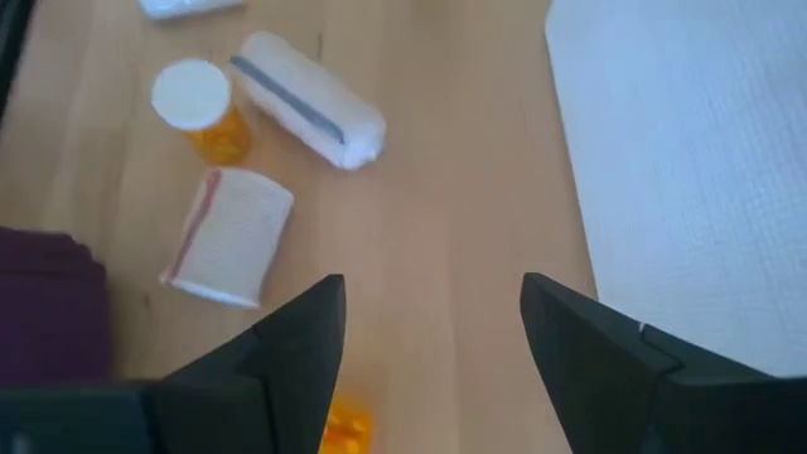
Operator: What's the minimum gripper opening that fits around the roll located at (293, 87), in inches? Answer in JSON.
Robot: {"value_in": 1.8}
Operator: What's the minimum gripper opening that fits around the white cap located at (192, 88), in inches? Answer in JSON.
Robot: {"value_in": 1.8}
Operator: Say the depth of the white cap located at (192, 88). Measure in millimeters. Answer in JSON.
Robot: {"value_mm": 240}
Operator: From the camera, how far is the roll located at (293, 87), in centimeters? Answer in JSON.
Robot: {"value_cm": 26.9}
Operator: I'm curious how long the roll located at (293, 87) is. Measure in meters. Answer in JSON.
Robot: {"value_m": 0.117}
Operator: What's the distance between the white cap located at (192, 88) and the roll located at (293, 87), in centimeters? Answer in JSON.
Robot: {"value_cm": 6.1}
